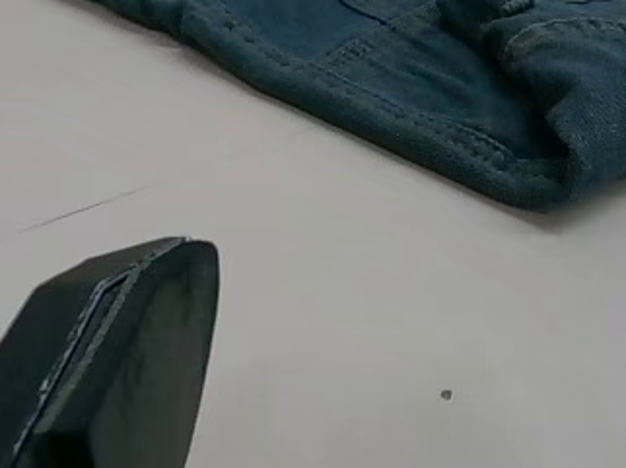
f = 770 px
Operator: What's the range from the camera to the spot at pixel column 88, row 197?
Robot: 22.7 cm
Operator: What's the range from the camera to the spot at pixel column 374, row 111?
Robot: 26.1 cm
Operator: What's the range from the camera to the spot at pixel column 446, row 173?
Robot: 24.3 cm
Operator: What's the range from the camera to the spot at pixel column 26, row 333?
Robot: 7.0 cm
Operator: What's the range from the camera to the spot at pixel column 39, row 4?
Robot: 33.8 cm
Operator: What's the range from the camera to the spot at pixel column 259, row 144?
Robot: 25.4 cm
